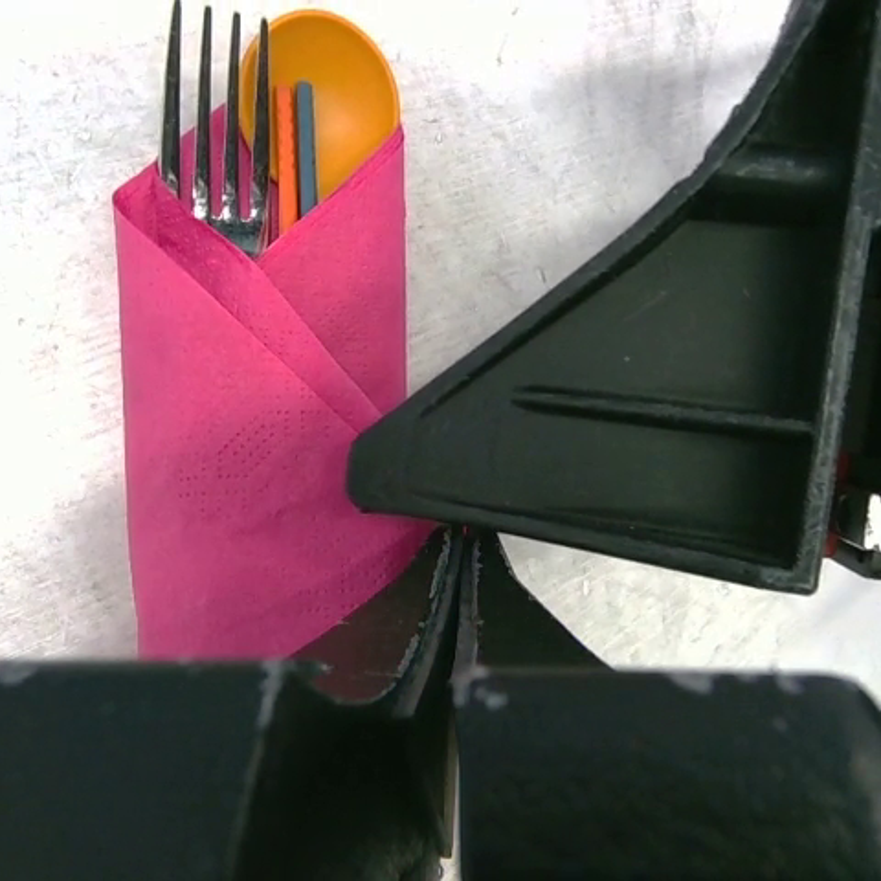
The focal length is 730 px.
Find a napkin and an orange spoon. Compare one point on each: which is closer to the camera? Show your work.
Napkin: pixel (261, 362), depth ~ 15.2 cm
Orange spoon: pixel (322, 50), depth ~ 18.6 cm
Compare the depths: 15.2 < 18.6
Closer to the camera: napkin
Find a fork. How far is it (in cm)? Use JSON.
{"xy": [245, 230], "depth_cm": 17.9}
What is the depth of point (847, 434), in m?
0.126
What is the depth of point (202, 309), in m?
0.153
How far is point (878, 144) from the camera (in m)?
0.102
